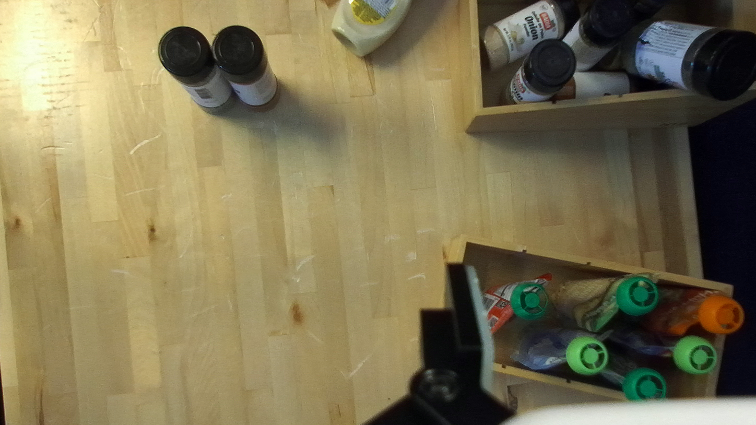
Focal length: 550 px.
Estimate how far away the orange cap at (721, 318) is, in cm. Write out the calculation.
Physical size ≈ 3.2 cm
Endpoints: (721, 295), (721, 333)
Size in the image = 333 − 295 = 38 px
Depth = focal length × physical size / size in the image = 550 × 3.2 / 38 = 46.3 cm
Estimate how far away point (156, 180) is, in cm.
58.0
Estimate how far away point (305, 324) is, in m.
0.590
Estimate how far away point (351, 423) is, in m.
0.592
